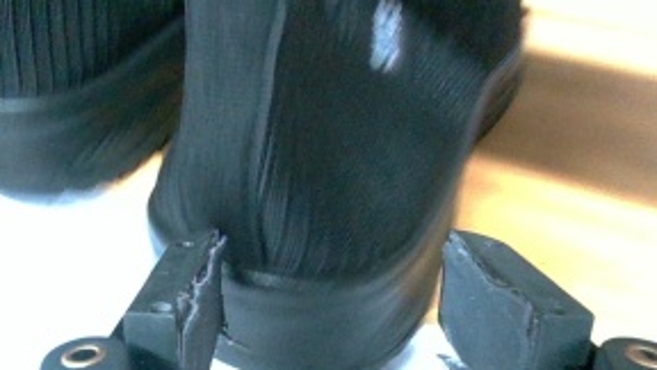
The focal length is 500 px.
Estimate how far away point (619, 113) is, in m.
0.213
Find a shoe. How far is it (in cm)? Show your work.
Location: (352, 58)
Opposite edges: (175, 139), (457, 181)
Size in pixels = sqrt((457 - 175)^2 + (181 - 139)^2) = 285 px
Actual size: about 6.5 cm
Distance = focal length * actual size / size in pixels = 500 * 6.5 / 285 = 11.4 cm
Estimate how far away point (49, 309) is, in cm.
16.9
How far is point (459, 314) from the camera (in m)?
0.092
